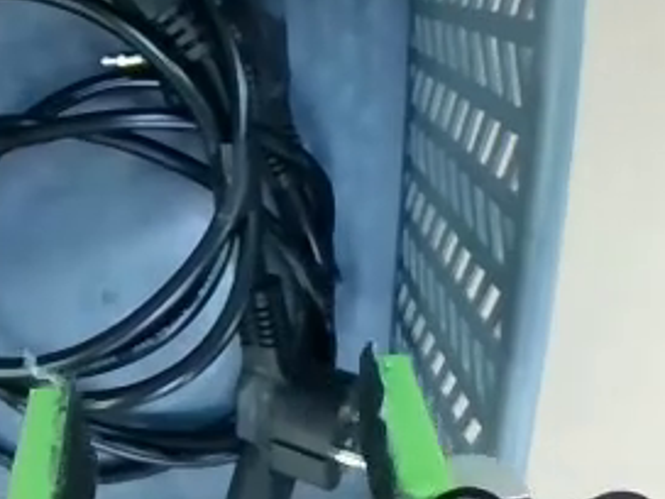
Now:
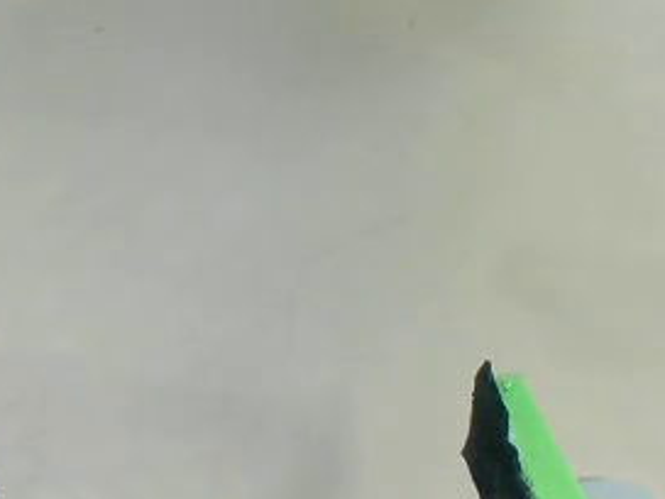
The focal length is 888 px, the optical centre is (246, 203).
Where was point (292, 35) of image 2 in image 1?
out of view
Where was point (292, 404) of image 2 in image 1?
out of view
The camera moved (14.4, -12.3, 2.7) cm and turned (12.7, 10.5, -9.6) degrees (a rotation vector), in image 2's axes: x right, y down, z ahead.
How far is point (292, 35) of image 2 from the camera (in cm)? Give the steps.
Same point in image 1: out of view, so can't triangulate
Depth by eye ≈ 27.2 cm
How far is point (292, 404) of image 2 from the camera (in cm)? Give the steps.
Same point in image 1: out of view, so can't triangulate
Depth by eye ≈ 28.4 cm
